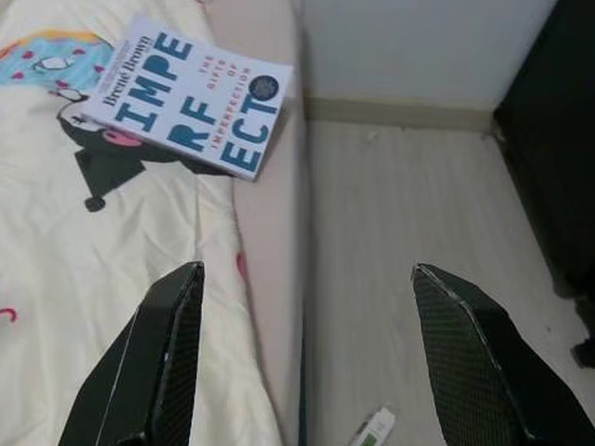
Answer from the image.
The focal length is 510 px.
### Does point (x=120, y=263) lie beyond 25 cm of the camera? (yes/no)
Yes

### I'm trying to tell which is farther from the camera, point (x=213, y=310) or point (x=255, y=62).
Point (x=255, y=62)

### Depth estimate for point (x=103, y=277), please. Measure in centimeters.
40.5 cm

